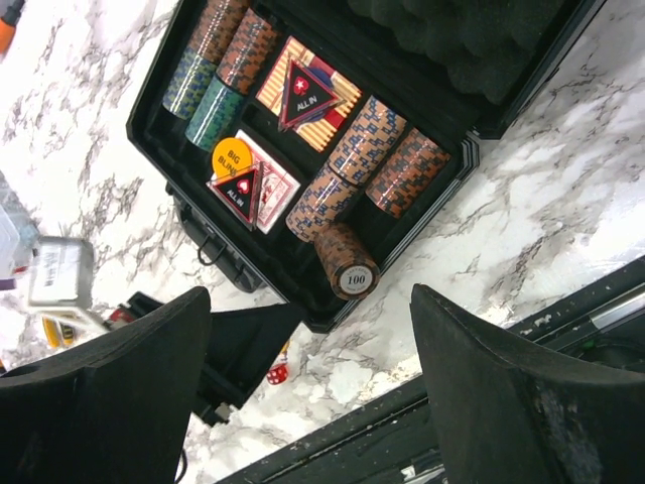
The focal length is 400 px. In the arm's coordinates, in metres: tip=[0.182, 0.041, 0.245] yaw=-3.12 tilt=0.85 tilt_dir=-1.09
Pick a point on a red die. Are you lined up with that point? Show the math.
Red die: at (278, 373)
Spot straight below the gripper: (437, 234)
Offset right in the image: about -0.168 m
Offset up in the image: about -0.161 m
Image right, in the arm's axes = (cos(yaw), sin(yaw)) = (cos(-3.12), sin(-3.12)) = (-1.000, -0.022)
Image up, in the arm's axes = (-sin(yaw), cos(yaw)) = (0.022, -1.000)
Move = offset right * image right + offset up * image up = -0.168 * (-1.000, -0.022) + (-0.161) * (0.022, -1.000) = (0.164, 0.165) m
New position = tip + move = (0.182, 0.041) + (0.164, 0.165) = (0.346, 0.206) m
Distance to move = sqrt(0.164^2 + 0.165^2) = 0.233 m
Lined up (within 0.02 m)? 0.233 >= 0.02, so no
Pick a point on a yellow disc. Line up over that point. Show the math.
Yellow disc: at (232, 155)
Spot straight below the gripper: (437, 234)
Offset right in the image: about -0.199 m
Offset up in the image: about 0.077 m
Image right, in the arm's axes = (cos(yaw), sin(yaw)) = (cos(-3.12), sin(-3.12)) = (-1.000, -0.022)
Image up, in the arm's axes = (-sin(yaw), cos(yaw)) = (0.022, -1.000)
Move = offset right * image right + offset up * image up = -0.199 * (-1.000, -0.022) + 0.077 * (0.022, -1.000) = (0.201, -0.073) m
New position = tip + move = (0.182, 0.041) + (0.201, -0.073) = (0.383, -0.032) m
Distance to move = sqrt(0.201^2 + (-0.073)^2) = 0.214 m
Lined up to begin with (within 0.02 m)? 0.214 >= 0.02, so no
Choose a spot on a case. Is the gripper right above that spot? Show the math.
Case: at (364, 49)
Spot straight below the gripper: (437, 234)
Offset right in the image: about -0.043 m
Offset up in the image: about 0.145 m
Image right, in the arm's axes = (cos(yaw), sin(yaw)) = (cos(-3.12), sin(-3.12)) = (-1.000, -0.022)
Image up, in the arm's axes = (-sin(yaw), cos(yaw)) = (0.022, -1.000)
Move = offset right * image right + offset up * image up = -0.043 * (-1.000, -0.022) + 0.145 * (0.022, -1.000) = (0.046, -0.144) m
New position = tip + move = (0.182, 0.041) + (0.046, -0.144) = (0.228, -0.103) m
Distance to move = sqrt(0.046^2 + (-0.144)^2) = 0.151 m
Lined up (within 0.02 m)? 0.151 >= 0.02, so no
